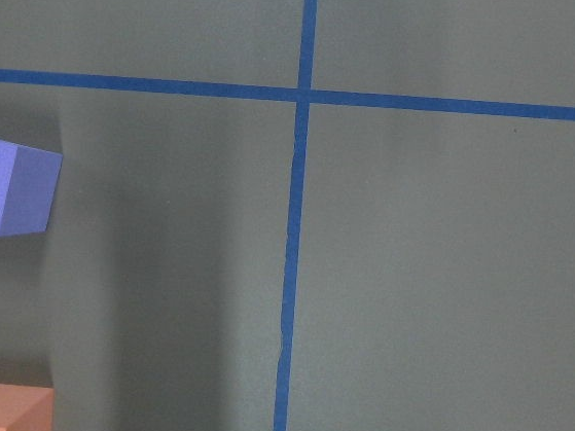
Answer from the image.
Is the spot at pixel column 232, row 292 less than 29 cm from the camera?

No

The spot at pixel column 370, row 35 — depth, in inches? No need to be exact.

14 in or so.

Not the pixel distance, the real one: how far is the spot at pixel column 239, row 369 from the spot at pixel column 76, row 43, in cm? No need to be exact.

That's roughly 28 cm.

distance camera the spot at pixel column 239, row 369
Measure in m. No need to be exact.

Around 0.37 m.

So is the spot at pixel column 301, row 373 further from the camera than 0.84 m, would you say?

No

